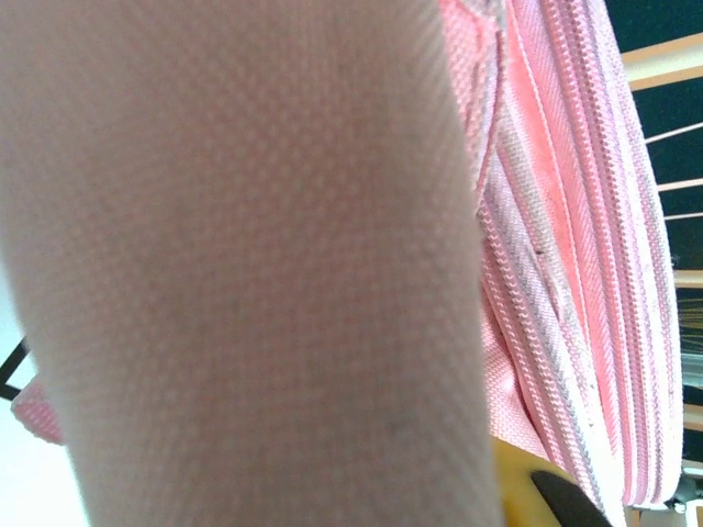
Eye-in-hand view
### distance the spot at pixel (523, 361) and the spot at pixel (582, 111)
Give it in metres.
0.076 metres.

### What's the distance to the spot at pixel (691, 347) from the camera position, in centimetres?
73.9 centimetres.

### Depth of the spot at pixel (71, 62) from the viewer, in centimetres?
6.2 centimetres.

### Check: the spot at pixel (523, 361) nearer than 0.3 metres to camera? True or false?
True.

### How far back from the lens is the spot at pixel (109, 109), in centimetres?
6.1 centimetres.

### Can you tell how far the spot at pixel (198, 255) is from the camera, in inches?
2.3 inches.

